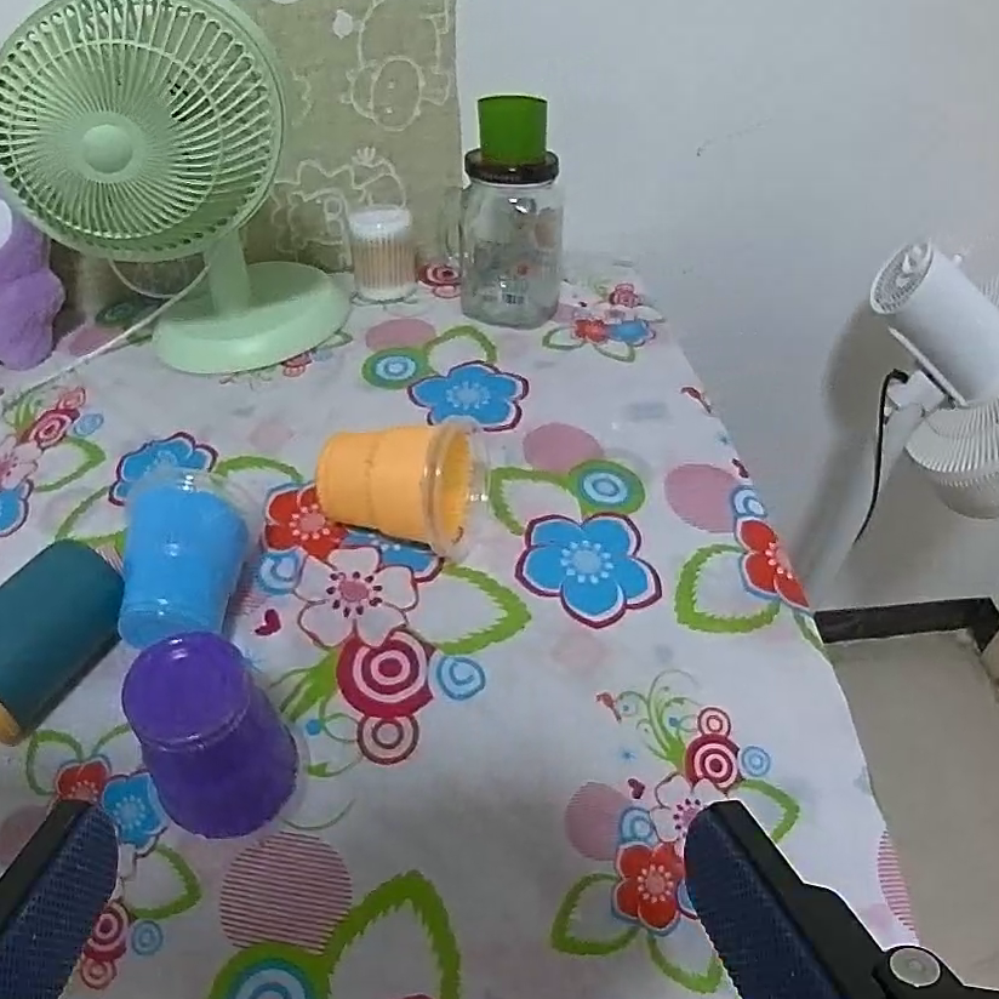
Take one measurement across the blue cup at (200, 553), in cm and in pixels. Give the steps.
Real span ≈ 6.6 cm
Opposite edges: (124, 545), (249, 559)
Span in pixels = √((249 - 124)² + (559 - 545)²) = 126 px
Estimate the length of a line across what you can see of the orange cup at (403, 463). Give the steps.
Real span ≈ 6.3 cm
Opposite edges: (380, 535), (416, 425)
Span in pixels = √((416 - 380)² + (535 - 425)²) = 116 px
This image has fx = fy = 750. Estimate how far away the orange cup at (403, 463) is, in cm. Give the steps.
Distance = focal length × real span / span in pixels = 750 × 6.3 / 116 = 40.7 cm
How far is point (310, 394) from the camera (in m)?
0.534
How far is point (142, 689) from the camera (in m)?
0.279
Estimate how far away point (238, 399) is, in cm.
53.8
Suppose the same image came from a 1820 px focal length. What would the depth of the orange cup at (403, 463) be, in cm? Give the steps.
Distance = focal length × real span / span in pixels = 1820 × 6.3 / 116 = 98.8 cm
